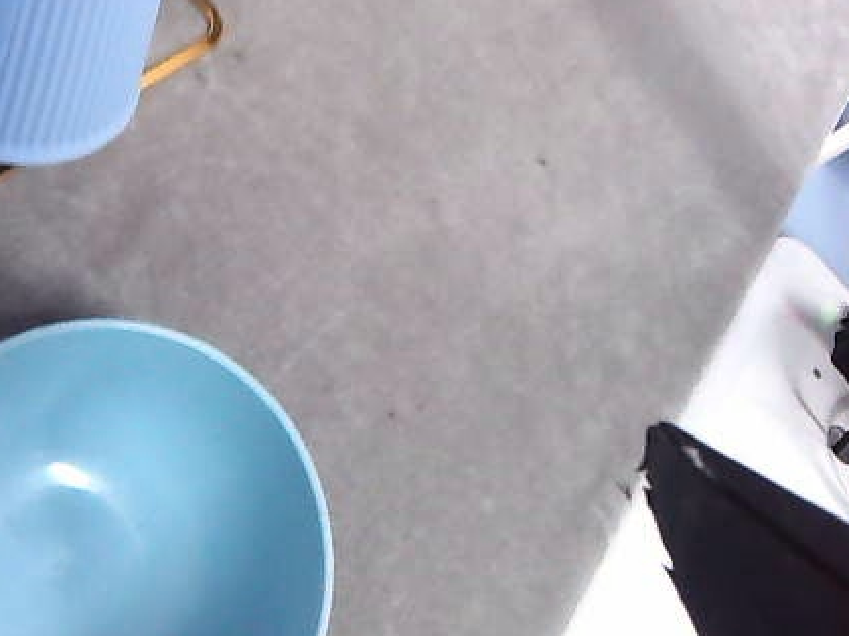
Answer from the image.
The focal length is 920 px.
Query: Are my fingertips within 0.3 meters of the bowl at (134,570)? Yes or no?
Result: yes
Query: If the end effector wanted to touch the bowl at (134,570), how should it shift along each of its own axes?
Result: left 0.050 meters; down 0.116 meters; forward 0.115 meters
